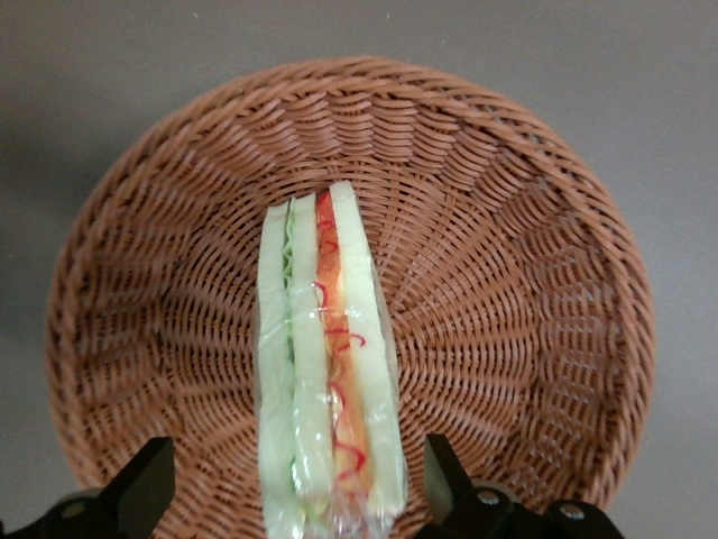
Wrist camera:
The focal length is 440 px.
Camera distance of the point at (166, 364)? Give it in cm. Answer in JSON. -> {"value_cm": 24.6}
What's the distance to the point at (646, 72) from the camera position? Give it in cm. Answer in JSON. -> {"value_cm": 24.6}
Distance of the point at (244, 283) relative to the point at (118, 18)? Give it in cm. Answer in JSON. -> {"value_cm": 16.1}
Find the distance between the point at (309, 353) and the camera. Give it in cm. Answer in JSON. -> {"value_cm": 16.5}
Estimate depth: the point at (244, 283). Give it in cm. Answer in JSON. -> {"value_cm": 24.1}
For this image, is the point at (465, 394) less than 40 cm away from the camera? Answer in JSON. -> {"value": true}
